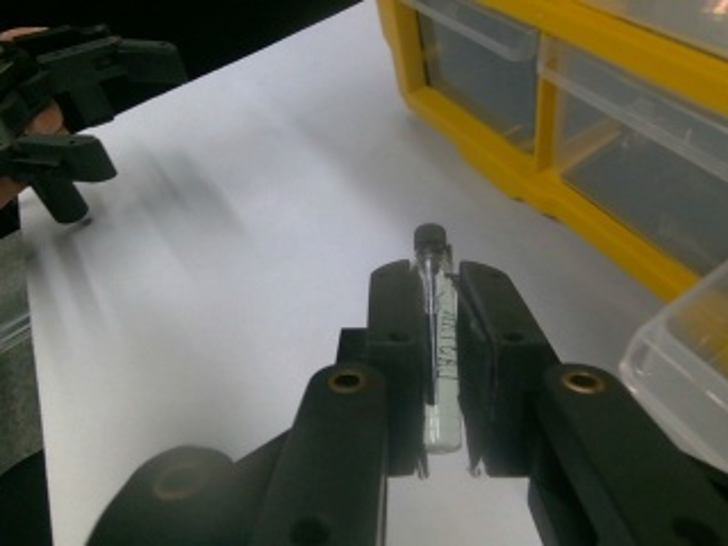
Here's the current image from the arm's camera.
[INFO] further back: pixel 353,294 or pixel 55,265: pixel 55,265
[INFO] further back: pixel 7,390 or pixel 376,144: pixel 7,390
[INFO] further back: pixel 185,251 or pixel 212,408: pixel 185,251
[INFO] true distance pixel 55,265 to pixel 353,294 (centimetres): 22.2
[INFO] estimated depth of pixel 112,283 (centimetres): 32.9
